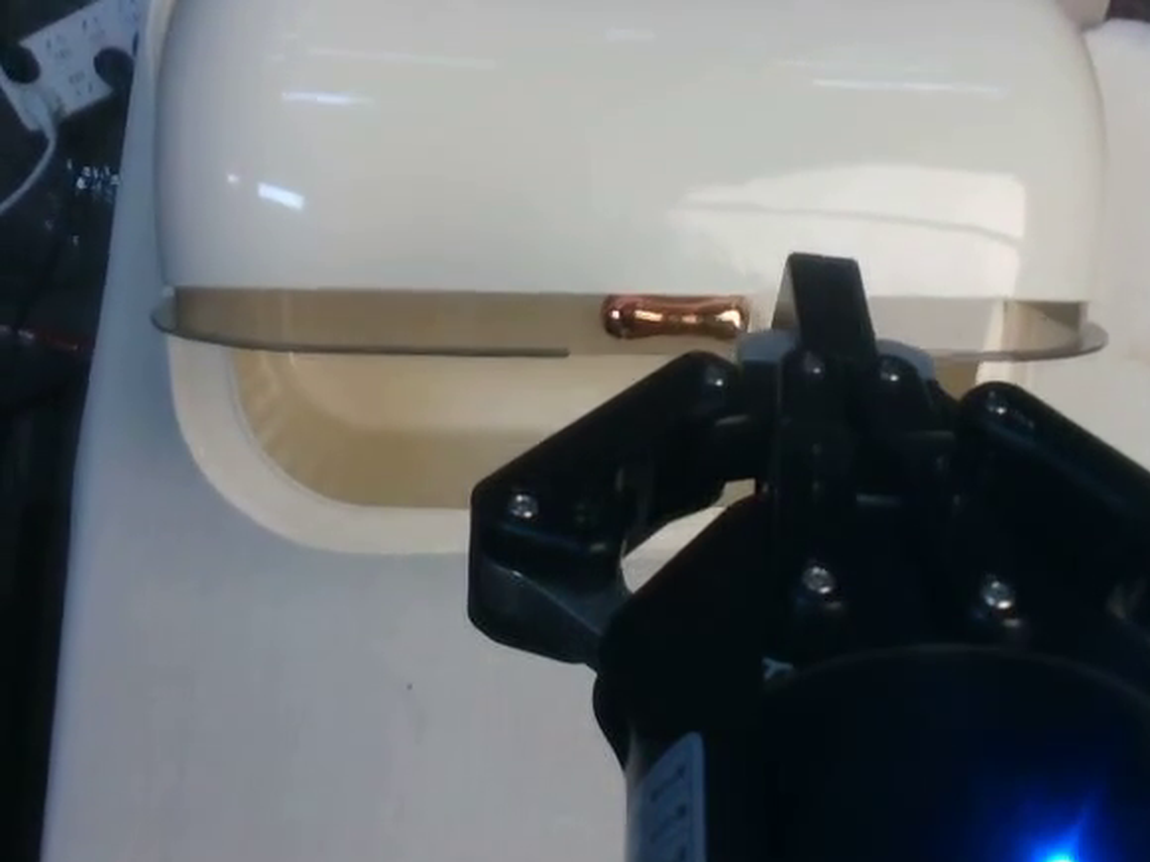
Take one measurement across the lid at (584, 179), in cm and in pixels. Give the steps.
Real size ≈ 29.3 cm
Edge pixels: (159, 179), (1099, 179)
Size in the image = 1099 - 159 = 940 px
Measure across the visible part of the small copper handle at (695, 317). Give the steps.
Real size ≈ 4.3 cm
Edge pixels: (603, 316), (748, 319)
Size in the image = sqrt((748 - 603)^2 + (319 - 316)^2) = 145 px
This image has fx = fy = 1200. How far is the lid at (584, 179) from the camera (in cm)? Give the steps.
Depth = focal length * real size / size in the image = 1200 * 29.3 / 940 = 37.4 cm
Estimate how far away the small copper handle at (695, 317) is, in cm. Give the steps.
Depth = focal length * real size / size in the image = 1200 * 4.3 / 145 = 35.6 cm
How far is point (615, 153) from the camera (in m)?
0.358
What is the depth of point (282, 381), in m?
0.569
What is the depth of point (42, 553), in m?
1.353
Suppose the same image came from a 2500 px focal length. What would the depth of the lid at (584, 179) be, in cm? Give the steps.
Depth = focal length * real size / size in the image = 2500 * 29.3 / 940 = 77.9 cm
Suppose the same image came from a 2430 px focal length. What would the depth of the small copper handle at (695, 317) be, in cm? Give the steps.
Depth = focal length * real size / size in the image = 2430 * 4.3 / 145 = 72.1 cm
